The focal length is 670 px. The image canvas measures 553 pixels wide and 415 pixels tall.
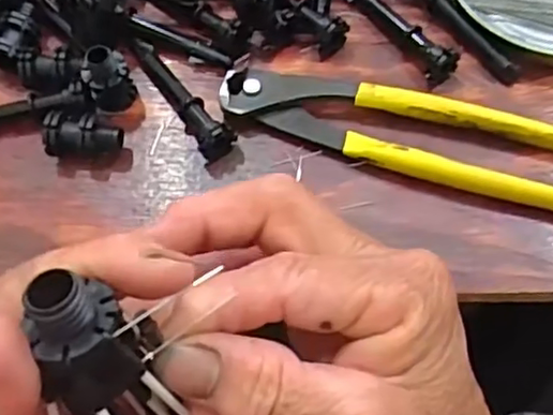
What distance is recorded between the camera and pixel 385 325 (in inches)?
7.72

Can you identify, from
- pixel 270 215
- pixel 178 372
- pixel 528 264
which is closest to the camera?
pixel 178 372

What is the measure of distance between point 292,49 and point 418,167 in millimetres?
106

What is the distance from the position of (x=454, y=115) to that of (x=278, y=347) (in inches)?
8.01

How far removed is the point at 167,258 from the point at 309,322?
0.049 metres

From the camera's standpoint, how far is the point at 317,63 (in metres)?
0.385

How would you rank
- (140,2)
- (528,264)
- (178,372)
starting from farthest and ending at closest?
1. (140,2)
2. (528,264)
3. (178,372)

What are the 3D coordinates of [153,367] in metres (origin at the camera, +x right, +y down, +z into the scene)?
(-0.034, 0.044, 0.188)

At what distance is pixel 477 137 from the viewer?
0.359 meters

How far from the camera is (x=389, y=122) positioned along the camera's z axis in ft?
1.200

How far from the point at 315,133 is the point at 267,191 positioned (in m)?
0.152

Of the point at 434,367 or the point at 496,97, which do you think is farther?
the point at 496,97

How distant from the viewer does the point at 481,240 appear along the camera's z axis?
339mm

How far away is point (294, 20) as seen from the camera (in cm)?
37.4

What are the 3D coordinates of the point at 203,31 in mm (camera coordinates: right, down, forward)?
(-43, -102, 391)

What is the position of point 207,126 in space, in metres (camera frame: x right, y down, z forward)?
(-0.036, -0.042, 0.350)

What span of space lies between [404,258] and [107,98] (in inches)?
9.11

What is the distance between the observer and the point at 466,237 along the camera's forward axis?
0.340 metres

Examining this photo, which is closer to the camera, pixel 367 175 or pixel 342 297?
pixel 342 297

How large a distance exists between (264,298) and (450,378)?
59mm

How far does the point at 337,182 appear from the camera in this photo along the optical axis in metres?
0.351

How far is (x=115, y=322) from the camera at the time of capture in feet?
0.556
